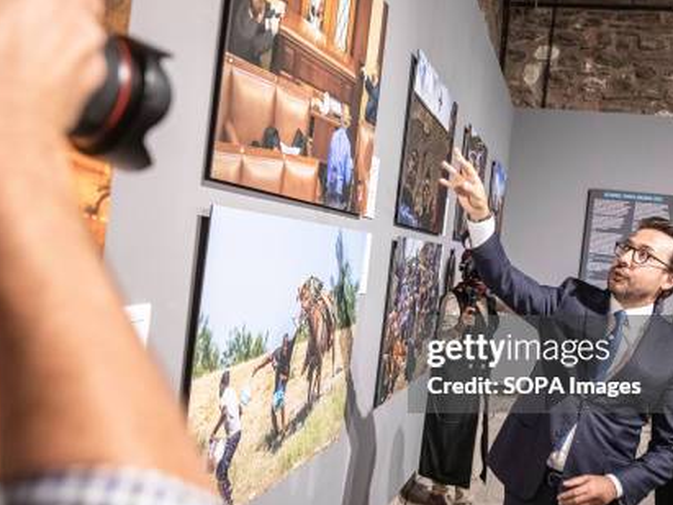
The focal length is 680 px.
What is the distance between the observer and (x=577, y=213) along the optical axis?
7.63 m

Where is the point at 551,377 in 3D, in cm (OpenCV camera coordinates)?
(80, 47, 256)

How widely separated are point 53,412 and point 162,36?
0.99 meters

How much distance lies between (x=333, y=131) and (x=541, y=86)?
6.87 m

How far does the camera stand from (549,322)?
2704 millimetres

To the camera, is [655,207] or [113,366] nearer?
[113,366]

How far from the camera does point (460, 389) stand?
14.3 ft

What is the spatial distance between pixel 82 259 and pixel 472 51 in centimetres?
467

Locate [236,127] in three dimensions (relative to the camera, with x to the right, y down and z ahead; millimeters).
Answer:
(-218, -274, 1485)

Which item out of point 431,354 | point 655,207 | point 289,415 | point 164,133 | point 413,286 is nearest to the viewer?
point 164,133

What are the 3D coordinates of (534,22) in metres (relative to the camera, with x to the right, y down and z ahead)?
(2.40, -2.78, 8.33)

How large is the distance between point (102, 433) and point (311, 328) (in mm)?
1783

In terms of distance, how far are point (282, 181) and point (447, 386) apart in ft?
9.51

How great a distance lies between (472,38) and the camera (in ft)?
15.3

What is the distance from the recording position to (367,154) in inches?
95.0

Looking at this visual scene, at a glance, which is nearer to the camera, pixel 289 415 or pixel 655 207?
pixel 289 415

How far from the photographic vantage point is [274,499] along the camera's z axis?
2.10 m

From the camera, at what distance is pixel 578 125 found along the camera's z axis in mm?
7628

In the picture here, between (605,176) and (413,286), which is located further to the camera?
(605,176)

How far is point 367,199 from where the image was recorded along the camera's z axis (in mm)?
2557

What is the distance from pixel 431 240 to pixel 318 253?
199 cm

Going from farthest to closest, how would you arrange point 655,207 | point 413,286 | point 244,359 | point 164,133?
point 655,207, point 413,286, point 244,359, point 164,133

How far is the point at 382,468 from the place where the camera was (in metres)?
3.65
